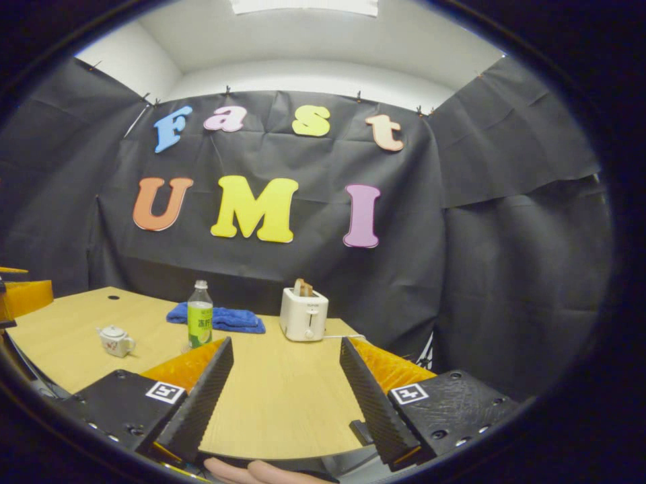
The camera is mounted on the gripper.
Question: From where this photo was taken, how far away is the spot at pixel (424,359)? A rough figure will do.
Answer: 75 cm

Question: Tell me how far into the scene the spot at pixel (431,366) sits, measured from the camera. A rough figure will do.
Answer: 71 cm

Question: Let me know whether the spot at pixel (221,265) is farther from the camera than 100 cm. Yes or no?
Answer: No

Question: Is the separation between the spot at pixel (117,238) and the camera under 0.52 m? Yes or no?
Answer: No

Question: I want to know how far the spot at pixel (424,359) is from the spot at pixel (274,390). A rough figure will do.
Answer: 75 cm

